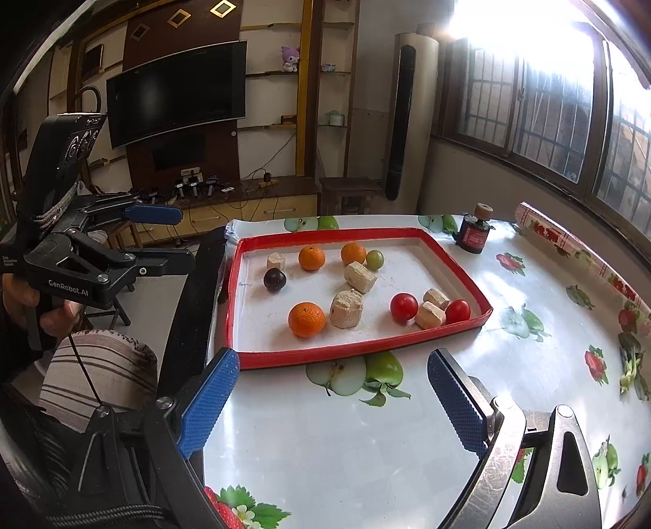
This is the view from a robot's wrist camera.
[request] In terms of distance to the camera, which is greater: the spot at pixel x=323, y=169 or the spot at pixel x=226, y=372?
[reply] The spot at pixel x=323, y=169 is the farther one.
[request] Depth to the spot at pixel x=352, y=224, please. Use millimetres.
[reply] Roughly 431 mm.
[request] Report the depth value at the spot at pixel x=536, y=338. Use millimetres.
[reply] 257 mm or so.
